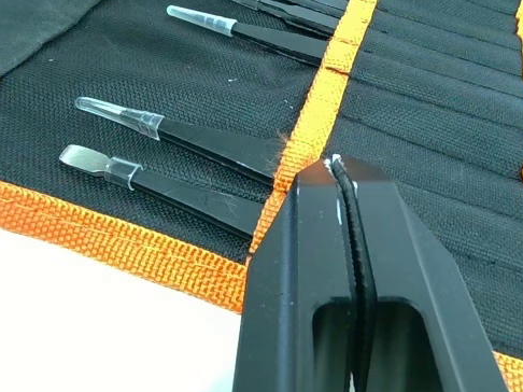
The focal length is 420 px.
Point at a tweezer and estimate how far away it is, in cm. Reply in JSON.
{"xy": [235, 214], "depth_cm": 10.8}
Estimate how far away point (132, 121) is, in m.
0.12
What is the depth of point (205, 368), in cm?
9.0
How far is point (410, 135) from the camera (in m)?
0.12
